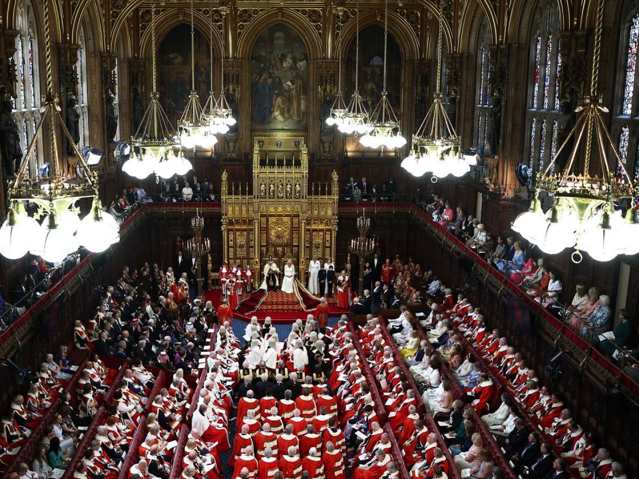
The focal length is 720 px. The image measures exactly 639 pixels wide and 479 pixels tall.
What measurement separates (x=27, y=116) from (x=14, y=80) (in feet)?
10.6

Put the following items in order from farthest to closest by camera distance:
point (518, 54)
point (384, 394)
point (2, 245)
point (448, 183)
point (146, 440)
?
point (448, 183) → point (518, 54) → point (384, 394) → point (146, 440) → point (2, 245)

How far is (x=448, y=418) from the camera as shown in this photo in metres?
15.7

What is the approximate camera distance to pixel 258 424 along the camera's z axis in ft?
49.7

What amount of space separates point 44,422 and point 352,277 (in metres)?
16.8

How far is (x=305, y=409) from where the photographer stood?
1576 cm

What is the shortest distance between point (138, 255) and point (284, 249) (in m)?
5.73

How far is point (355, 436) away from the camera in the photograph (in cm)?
1522

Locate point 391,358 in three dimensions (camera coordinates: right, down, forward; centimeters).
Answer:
(181, 301, 1817)

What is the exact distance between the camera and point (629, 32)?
1589 cm

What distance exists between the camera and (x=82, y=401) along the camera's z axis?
15069 mm

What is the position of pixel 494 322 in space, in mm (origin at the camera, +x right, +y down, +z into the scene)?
(4809, 2296, 19961)

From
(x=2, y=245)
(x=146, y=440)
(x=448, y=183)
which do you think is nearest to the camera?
(x=2, y=245)

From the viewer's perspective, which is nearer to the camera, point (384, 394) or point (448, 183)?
point (384, 394)

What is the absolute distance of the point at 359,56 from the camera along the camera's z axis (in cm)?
3056

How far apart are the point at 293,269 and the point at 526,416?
12525 mm

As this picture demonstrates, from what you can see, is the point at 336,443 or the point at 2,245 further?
the point at 336,443

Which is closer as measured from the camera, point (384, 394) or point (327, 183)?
point (384, 394)

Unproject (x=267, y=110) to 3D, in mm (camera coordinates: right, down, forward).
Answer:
(-2228, -5552, 30784)

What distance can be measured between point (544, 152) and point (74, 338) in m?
13.7

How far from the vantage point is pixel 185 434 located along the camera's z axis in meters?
14.4

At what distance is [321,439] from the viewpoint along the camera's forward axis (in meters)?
14.9

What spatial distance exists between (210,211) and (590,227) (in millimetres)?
22678
